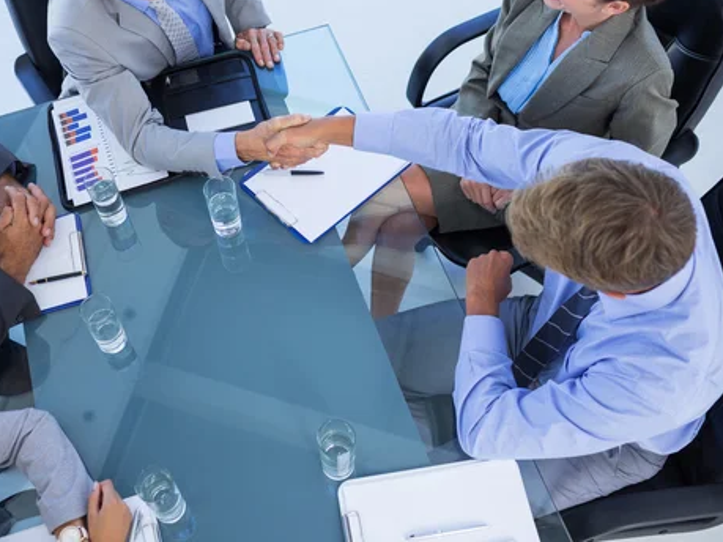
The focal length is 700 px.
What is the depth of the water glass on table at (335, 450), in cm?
129.9
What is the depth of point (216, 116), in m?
1.840
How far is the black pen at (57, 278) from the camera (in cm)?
161.3
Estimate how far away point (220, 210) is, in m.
1.667
